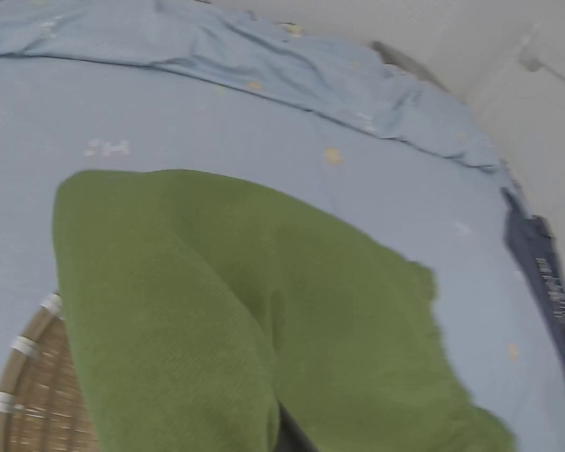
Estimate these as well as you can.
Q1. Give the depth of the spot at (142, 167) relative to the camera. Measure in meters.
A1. The depth is 0.282 m.

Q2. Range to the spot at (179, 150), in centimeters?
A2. It's 31.4 cm away.

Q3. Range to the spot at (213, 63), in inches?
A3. About 17.0 in.

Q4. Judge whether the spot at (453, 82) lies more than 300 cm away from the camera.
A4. No.

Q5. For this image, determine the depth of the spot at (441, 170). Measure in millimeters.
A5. Estimated at 632 mm.

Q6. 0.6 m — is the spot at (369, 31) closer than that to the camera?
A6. No.

